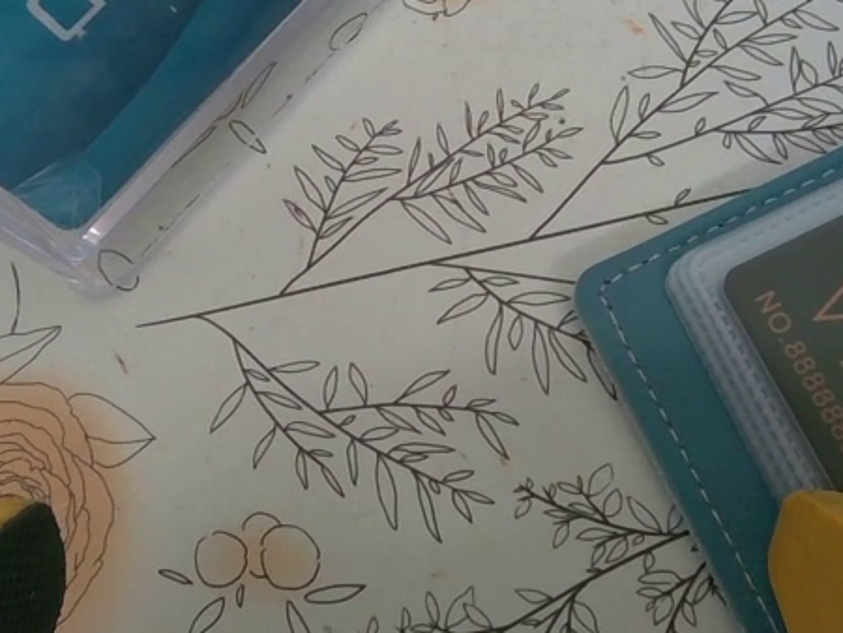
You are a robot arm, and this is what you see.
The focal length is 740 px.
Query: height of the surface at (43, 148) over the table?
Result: It's 2.1 cm up.
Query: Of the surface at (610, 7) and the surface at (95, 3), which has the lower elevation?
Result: It's the surface at (610, 7).
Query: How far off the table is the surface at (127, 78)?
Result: Its height is 1.9 cm.
